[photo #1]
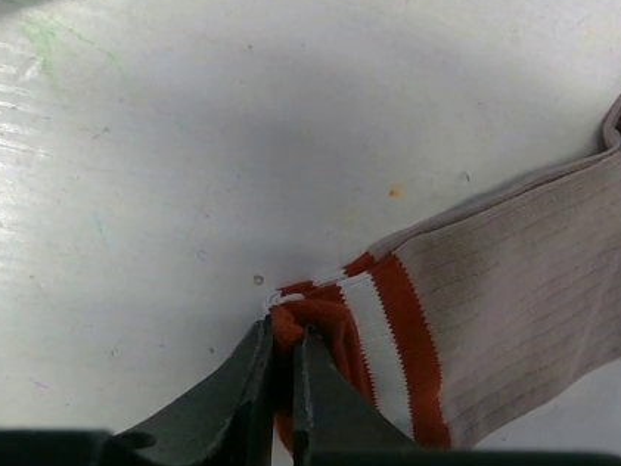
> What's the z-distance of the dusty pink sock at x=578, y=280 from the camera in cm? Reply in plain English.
The depth of the dusty pink sock at x=578, y=280 is 18.5 centimetres.
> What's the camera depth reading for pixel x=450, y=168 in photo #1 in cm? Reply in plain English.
The distance from the camera to pixel x=450, y=168 in photo #1 is 16.1 centimetres.
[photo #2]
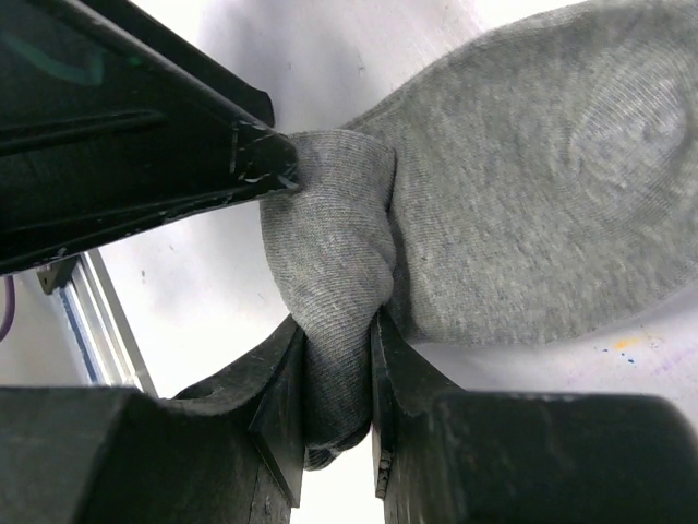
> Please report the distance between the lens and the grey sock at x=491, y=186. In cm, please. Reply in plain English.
The picture puts the grey sock at x=491, y=186 at a depth of 11.6 centimetres.
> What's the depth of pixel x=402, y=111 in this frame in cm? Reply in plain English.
The picture puts pixel x=402, y=111 at a depth of 13.1 centimetres.
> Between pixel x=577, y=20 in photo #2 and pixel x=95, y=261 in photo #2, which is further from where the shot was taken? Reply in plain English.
Of pixel x=95, y=261 in photo #2 and pixel x=577, y=20 in photo #2, the one farther from the camera is pixel x=95, y=261 in photo #2.
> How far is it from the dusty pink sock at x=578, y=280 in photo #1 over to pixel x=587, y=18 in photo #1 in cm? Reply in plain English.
A straight line from the dusty pink sock at x=578, y=280 in photo #1 to pixel x=587, y=18 in photo #1 would be 7.9 centimetres long.
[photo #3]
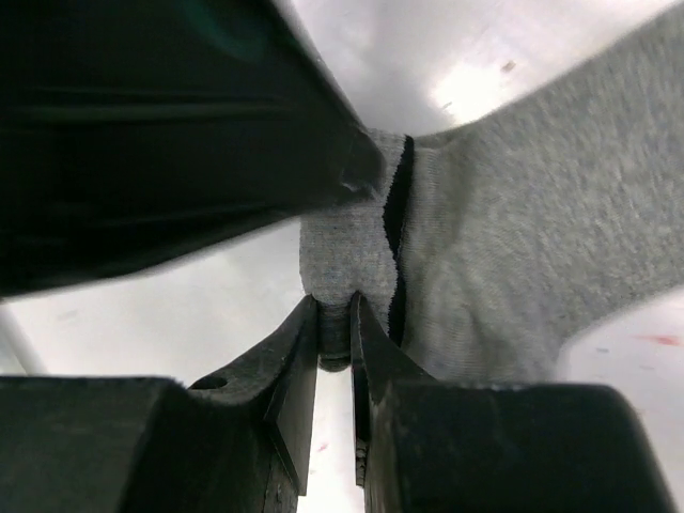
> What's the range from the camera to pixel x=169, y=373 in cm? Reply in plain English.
The estimated depth of pixel x=169, y=373 from the camera is 20.6 centimetres.
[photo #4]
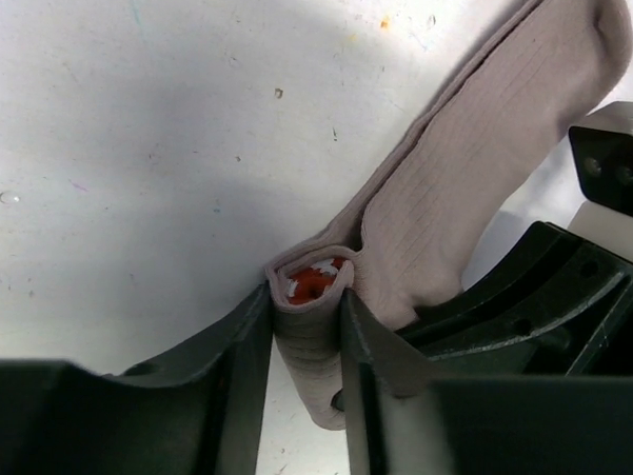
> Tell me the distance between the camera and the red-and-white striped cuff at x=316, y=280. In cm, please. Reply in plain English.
The distance between the camera and the red-and-white striped cuff at x=316, y=280 comes out to 14.9 centimetres.
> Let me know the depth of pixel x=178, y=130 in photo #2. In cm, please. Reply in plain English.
Pixel x=178, y=130 in photo #2 lies at roughly 9.7 centimetres from the camera.
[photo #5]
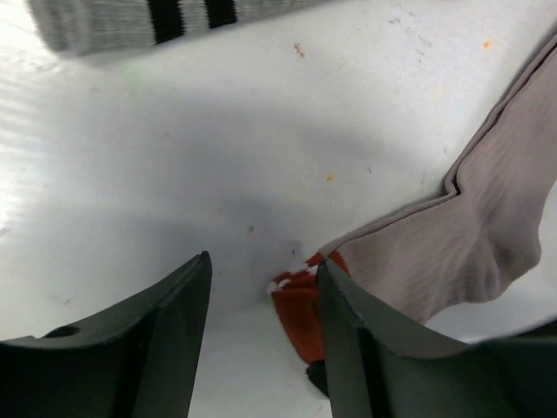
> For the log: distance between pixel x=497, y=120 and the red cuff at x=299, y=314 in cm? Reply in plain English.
The vector from pixel x=497, y=120 to the red cuff at x=299, y=314 has a length of 15.3 centimetres.
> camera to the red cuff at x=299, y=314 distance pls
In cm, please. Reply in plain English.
In this image, the depth of the red cuff at x=299, y=314 is roughly 17.5 centimetres.
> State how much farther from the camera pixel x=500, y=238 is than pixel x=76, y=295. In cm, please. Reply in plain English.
Pixel x=500, y=238 is farther from the camera than pixel x=76, y=295 by 9.7 centimetres.
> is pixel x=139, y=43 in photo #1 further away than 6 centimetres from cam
Yes.
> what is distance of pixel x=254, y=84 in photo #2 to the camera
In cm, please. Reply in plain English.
The camera is separated from pixel x=254, y=84 in photo #2 by 18.0 centimetres.
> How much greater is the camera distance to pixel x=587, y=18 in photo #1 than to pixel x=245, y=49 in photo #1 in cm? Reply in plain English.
The depth of pixel x=587, y=18 in photo #1 exceeds that of pixel x=245, y=49 in photo #1 by 2.5 centimetres.
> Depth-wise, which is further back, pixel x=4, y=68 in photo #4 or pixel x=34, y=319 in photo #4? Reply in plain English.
Seen from the camera, of pixel x=4, y=68 in photo #4 and pixel x=34, y=319 in photo #4 the further one is pixel x=34, y=319 in photo #4.
